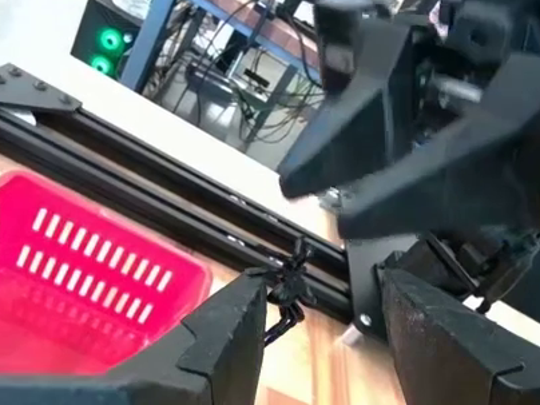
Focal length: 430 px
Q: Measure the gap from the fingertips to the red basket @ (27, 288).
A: roughly 7.7 inches
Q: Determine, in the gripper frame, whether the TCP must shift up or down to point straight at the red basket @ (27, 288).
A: down
